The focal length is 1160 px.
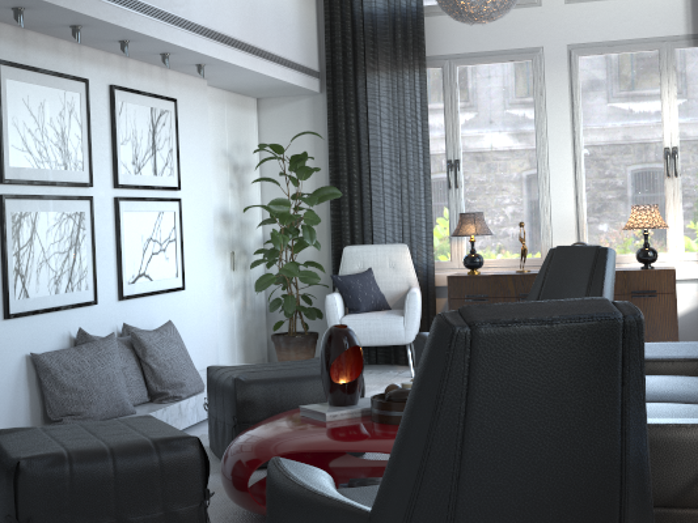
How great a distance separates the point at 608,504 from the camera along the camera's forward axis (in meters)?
2.11

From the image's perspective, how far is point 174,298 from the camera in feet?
21.3

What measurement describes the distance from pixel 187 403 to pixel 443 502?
3.76m

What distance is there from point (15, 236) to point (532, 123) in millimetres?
3935

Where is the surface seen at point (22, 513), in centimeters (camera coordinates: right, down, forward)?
(-88, 68, 317)

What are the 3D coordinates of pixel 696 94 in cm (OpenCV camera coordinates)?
(223, -107, 742)

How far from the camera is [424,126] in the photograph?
774 centimetres

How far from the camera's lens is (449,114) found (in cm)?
783

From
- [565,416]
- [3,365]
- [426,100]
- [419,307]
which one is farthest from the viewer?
[426,100]

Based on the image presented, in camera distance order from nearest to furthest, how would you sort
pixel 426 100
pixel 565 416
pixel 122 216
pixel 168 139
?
pixel 565 416 → pixel 122 216 → pixel 168 139 → pixel 426 100

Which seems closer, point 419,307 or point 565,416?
point 565,416

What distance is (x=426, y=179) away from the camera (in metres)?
7.75

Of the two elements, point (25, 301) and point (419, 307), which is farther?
point (419, 307)

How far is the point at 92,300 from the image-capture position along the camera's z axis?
18.2 ft

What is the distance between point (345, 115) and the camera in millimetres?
7902

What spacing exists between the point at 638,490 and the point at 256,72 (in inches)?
198

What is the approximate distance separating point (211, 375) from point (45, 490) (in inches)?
73.0

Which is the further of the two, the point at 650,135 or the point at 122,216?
the point at 650,135

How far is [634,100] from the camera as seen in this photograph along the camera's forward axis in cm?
753

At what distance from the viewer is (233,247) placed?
7.68 m

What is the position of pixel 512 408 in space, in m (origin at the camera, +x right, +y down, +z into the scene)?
(0.28, 0.25, 2.01)

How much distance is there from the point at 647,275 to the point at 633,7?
179 centimetres

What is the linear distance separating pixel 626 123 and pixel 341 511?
5.76 metres
